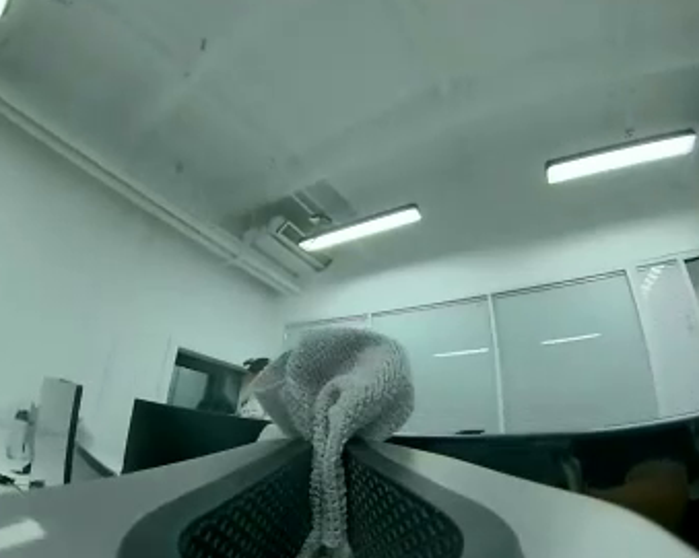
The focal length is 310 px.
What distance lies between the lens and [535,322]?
2.309m

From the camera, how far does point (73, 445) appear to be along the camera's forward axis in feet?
0.868

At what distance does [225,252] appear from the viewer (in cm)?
303.0

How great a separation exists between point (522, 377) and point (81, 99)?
4.453m

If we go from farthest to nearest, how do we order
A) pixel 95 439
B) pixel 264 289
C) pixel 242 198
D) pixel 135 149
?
pixel 264 289, pixel 242 198, pixel 135 149, pixel 95 439

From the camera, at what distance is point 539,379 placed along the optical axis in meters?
2.116

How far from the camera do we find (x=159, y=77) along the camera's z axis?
199.6 centimetres

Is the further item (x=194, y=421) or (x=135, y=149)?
(x=135, y=149)

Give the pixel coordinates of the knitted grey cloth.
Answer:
(333, 381)

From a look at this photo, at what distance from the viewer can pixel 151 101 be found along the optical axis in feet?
7.133

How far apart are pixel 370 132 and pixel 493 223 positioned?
1440 millimetres

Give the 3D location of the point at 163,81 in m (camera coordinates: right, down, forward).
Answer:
(-1.474, -1.617, 2.027)

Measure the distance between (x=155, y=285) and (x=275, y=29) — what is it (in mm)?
2389

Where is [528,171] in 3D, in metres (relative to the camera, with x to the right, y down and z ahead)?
(1.810, -1.082, 2.833)

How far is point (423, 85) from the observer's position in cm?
224.8

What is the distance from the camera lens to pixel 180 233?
2964mm

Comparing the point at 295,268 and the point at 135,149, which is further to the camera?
the point at 295,268

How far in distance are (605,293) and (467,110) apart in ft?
5.934
